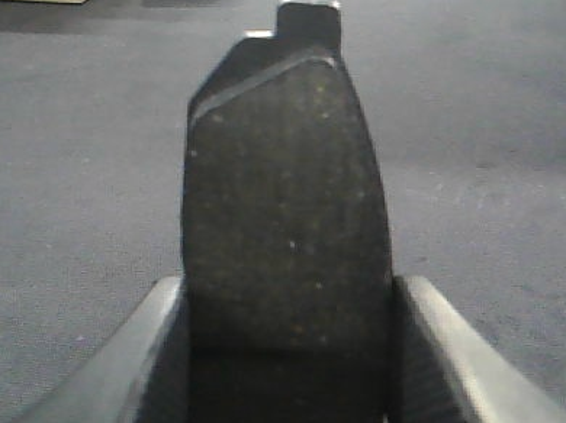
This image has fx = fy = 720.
| closer one (the belt seen at [0, 190], the surface at [216, 328]) | the surface at [216, 328] |
| front-most of the surface at [405, 16], the surface at [378, 196] | the surface at [378, 196] |
| spatial distance the surface at [44, 187] to the belt seen at [0, 190] | 3.9 cm |
| the surface at [44, 187] or the surface at [312, 223] in front | the surface at [312, 223] |
| depth reading for the surface at [95, 207] | 63.1 cm |
